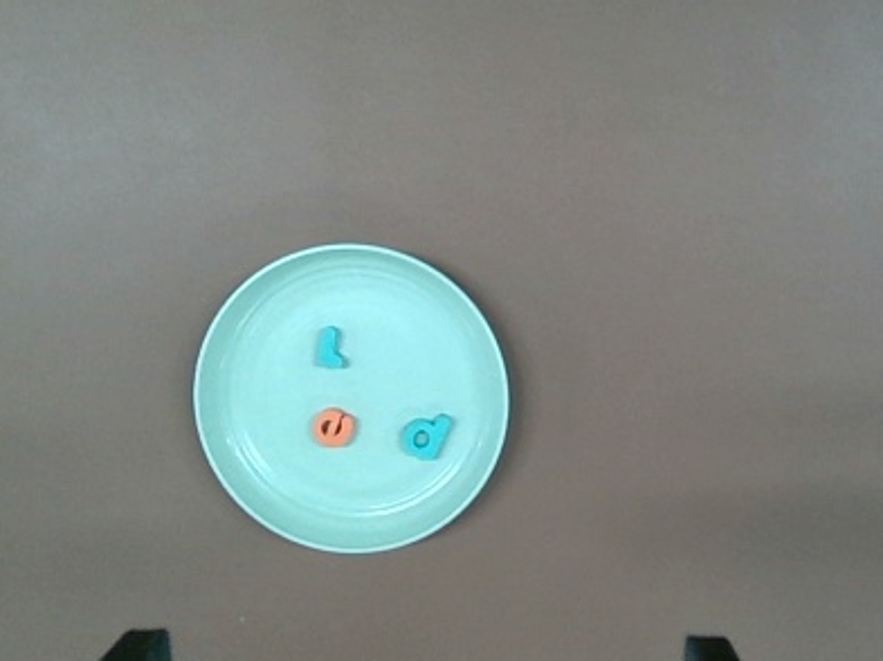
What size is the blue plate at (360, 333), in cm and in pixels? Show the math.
Actual size ≈ 20.0 cm
Opposite edges: (194, 399), (508, 399)
Size in the image = 508 − 194 = 314 px
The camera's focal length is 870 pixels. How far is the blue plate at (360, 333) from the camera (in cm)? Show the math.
Distance = focal length × actual size ÷ size in the image = 870 × 20.0 ÷ 314 = 55.4 cm
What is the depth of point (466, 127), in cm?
55.1
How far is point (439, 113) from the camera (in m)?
0.55
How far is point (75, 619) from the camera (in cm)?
60.0
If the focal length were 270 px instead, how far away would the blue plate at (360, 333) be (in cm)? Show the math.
Distance = focal length × actual size ÷ size in the image = 270 × 20.0 ÷ 314 = 17.2 cm
